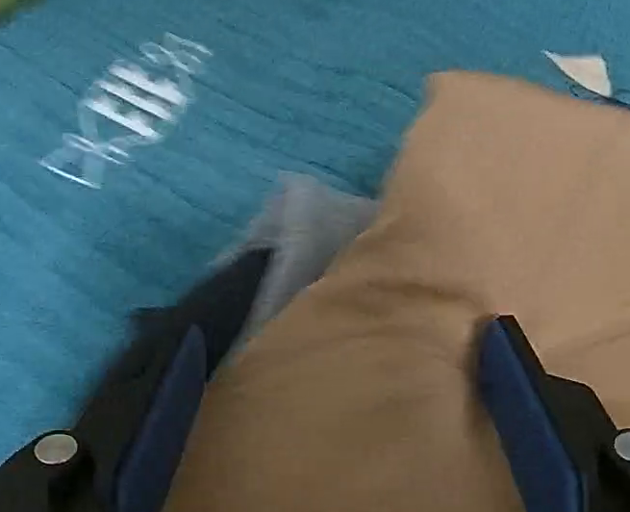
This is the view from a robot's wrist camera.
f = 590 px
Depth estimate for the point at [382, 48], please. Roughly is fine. Roughly 28 cm
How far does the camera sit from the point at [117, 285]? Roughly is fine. Roughly 21 cm
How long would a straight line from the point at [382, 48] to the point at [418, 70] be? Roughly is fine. Roughly 2 cm
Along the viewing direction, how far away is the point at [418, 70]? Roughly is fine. Roughly 27 cm
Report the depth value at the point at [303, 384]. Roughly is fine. Roughly 11 cm
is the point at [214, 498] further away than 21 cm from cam Nope
